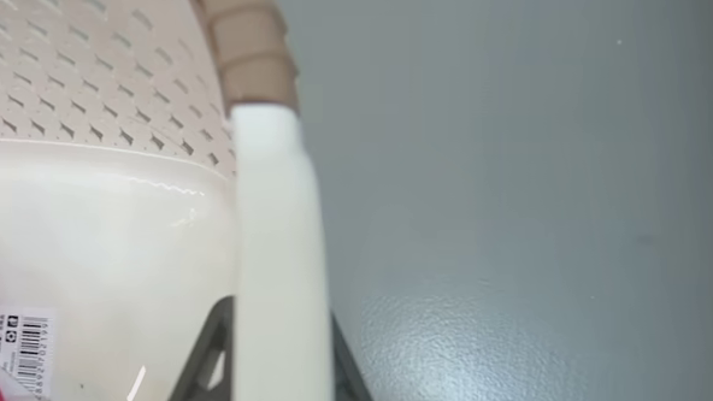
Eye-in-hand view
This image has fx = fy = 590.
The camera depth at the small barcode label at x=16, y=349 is 19.1 centimetres.
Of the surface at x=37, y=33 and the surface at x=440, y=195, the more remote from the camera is the surface at x=440, y=195.
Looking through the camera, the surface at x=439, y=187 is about 22.1 centimetres away.
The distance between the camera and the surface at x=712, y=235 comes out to 21.6 centimetres.
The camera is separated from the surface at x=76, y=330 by 19.6 centimetres.
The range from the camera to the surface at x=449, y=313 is 21.0 centimetres.
